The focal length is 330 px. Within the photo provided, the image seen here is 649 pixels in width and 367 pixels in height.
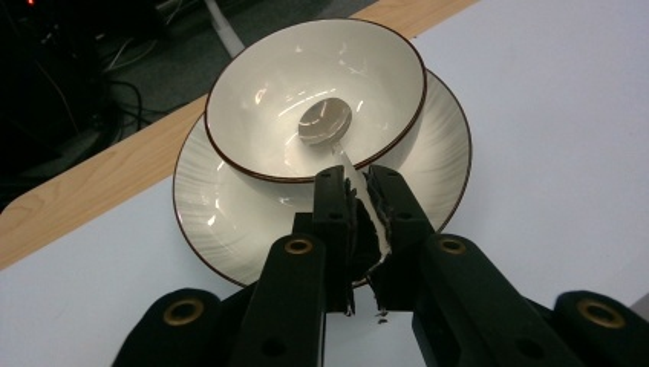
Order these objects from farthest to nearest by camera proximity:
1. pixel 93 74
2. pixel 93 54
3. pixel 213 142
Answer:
pixel 93 54 > pixel 93 74 > pixel 213 142

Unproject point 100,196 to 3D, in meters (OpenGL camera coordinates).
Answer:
(-0.195, -0.011, -0.287)

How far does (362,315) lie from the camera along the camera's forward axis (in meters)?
0.175

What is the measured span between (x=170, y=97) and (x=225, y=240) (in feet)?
4.321

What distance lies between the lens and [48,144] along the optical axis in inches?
44.42

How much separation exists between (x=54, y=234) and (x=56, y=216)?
0.75 inches

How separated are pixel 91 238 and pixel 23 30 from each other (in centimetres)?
110.0

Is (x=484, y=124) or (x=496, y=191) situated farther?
(x=484, y=124)

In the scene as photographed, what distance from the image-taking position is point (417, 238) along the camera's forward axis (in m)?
0.078

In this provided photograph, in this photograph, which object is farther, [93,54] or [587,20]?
[93,54]

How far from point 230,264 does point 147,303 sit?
7.1 cm

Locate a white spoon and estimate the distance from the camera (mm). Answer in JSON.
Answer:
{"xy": [325, 119], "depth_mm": 203}

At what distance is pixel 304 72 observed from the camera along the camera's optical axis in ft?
0.682

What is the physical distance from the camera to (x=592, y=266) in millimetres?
165

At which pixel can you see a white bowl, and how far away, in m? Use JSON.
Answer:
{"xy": [253, 98], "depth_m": 0.199}

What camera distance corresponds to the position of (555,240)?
0.574ft

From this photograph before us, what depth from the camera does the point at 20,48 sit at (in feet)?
3.036

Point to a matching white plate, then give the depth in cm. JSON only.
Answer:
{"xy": [213, 207], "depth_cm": 20.9}

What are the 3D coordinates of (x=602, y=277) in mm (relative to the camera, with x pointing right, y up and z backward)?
(136, -46, -162)

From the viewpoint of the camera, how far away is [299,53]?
0.665ft
